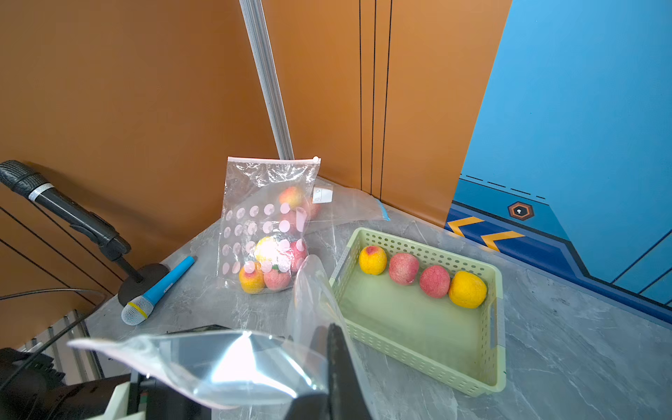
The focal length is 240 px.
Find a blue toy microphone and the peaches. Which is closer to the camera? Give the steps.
Blue toy microphone: pixel (159, 287), depth ≈ 56.4 cm
Peaches: pixel (403, 268), depth ≈ 49.7 cm
Depths: 49.7 < 56.4
Closer: peaches
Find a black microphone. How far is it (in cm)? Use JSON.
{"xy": [55, 198], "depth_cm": 43.9}
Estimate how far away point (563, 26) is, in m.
0.345
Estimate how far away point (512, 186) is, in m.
0.502
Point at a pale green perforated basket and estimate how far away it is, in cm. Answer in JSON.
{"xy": [429, 367], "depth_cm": 38.3}
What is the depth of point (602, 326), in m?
0.439
